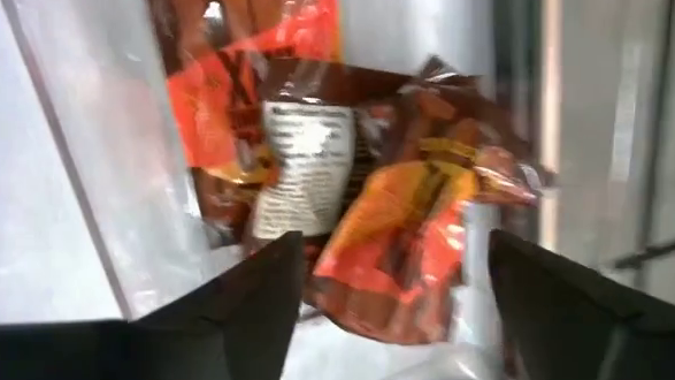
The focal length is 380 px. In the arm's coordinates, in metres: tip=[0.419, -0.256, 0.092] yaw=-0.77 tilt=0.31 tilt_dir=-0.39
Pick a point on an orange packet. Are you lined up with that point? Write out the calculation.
Orange packet: pixel (391, 233)
Where the gripper would land: (363, 205)
Gap right in the picture ≈ 0.011 m
Gap up in the picture ≈ -0.013 m
Picture right, in the arm's axes = (cos(yaw), sin(yaw)) = (cos(-0.77), sin(-0.77)) = (0.718, -0.696)
Picture up, in the arm's axes = (-sin(yaw), cos(yaw)) = (0.696, 0.718)
Move = gap right * picture right + gap up * picture up = 0.011 * (0.718, -0.696) + (-0.013) * (0.696, 0.718) = (-0.001, -0.017) m
Goal = tip + move = (0.419, -0.256) + (-0.001, -0.017) = (0.418, -0.273) m
Distance to move = sqrt((-0.001)^2 + (-0.017)^2) = 0.017 m
Lined up (within 0.02 m)? 0.017 < 0.02, so yes
